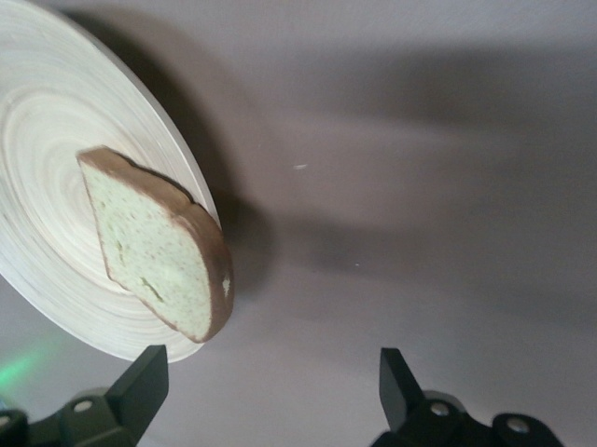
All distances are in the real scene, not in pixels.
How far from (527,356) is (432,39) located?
0.197 m

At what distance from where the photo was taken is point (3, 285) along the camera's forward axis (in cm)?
46.1

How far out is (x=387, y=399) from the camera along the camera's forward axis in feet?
0.438

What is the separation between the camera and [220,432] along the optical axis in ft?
1.358

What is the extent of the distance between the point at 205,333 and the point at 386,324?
0.126m

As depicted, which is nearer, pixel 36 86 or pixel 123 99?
pixel 123 99

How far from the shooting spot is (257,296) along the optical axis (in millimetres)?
292

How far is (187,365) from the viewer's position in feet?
1.234

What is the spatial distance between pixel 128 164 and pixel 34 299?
0.732 feet

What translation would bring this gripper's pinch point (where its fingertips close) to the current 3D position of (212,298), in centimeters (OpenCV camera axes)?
(-4.5, -1.4, 6.3)

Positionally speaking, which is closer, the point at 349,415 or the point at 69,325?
the point at 349,415

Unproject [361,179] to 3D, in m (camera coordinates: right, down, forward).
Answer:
(0.036, -0.027, 0.215)

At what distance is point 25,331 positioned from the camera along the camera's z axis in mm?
499

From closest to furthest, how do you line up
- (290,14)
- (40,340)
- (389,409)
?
(389,409)
(290,14)
(40,340)

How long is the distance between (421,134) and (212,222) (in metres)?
0.130

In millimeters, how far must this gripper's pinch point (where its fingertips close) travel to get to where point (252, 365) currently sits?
189

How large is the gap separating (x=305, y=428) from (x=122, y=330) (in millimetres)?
200

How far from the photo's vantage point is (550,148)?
0.565 feet

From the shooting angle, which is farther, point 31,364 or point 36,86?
point 31,364

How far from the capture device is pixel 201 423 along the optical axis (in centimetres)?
42.1

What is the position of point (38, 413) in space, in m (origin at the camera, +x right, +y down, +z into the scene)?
(-0.466, 0.337, 0.637)

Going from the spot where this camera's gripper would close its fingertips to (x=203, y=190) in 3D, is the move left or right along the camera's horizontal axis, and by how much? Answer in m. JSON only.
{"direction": "left", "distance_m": 0.049}

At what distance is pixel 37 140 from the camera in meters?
0.286

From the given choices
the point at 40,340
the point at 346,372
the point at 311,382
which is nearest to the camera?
the point at 346,372

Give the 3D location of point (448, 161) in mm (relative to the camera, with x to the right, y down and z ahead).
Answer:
(79, -34, 192)

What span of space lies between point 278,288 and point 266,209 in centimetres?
6.6

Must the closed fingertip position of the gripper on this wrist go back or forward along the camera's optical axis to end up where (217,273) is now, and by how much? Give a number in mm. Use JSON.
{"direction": "forward", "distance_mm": 56}
